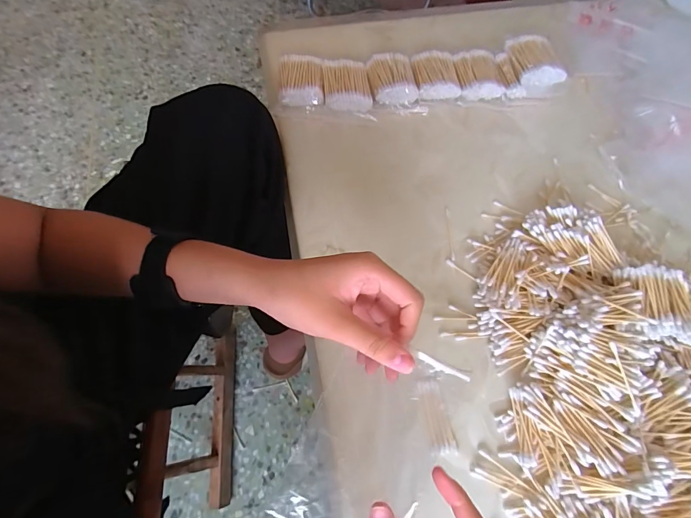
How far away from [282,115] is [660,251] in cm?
49.5

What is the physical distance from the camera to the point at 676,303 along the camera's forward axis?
379 mm

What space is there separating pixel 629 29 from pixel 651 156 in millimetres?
240

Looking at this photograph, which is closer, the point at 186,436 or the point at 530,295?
the point at 530,295

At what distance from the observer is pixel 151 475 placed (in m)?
0.432

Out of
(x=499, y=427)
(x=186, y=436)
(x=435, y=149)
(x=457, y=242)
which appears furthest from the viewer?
(x=186, y=436)

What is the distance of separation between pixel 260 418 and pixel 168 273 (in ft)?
1.831

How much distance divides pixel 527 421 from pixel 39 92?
1362 mm

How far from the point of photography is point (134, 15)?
114.7 cm

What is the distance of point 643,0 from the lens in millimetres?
586

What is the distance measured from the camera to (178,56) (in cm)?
103.7

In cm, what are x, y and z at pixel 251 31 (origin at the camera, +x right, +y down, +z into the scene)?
(-29.9, -72.9, 112.8)

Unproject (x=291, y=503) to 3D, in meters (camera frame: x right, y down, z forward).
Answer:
(-0.100, 0.447, 0.687)

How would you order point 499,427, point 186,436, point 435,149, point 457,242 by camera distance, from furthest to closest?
point 186,436
point 435,149
point 457,242
point 499,427

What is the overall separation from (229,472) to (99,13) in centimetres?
138.1

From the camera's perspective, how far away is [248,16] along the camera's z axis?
1.150 m

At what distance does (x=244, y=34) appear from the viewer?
1123 millimetres

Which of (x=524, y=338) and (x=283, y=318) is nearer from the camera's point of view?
(x=283, y=318)

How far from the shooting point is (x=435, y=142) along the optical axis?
19.16 inches

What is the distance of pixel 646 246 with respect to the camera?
433 mm

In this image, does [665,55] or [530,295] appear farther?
[665,55]

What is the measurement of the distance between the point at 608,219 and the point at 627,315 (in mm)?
155

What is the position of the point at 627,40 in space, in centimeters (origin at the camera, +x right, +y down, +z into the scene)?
(43.4, -33.7, 54.6)
